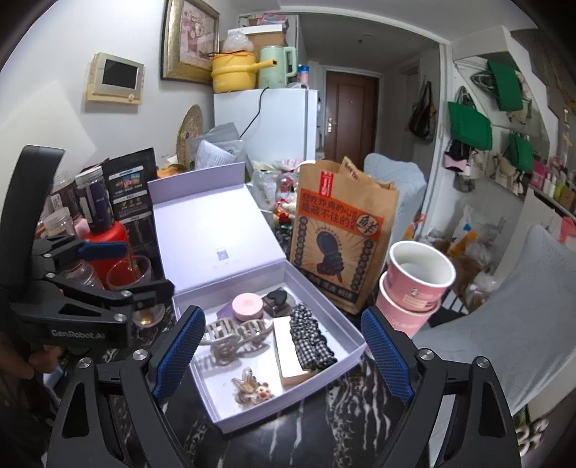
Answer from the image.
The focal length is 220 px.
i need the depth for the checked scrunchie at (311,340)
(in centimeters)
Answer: approx. 26.7 cm
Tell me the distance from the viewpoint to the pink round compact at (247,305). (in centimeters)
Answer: approx. 34.0 cm
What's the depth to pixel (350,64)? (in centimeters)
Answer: approx. 252.0 cm
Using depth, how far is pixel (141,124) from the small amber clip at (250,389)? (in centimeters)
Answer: approx. 81.6 cm
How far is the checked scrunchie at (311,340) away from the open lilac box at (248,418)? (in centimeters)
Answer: approx. 12.9 cm
